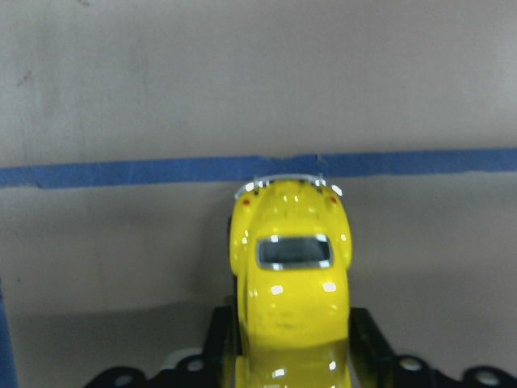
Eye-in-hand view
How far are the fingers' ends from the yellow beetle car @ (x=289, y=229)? 5.5 cm
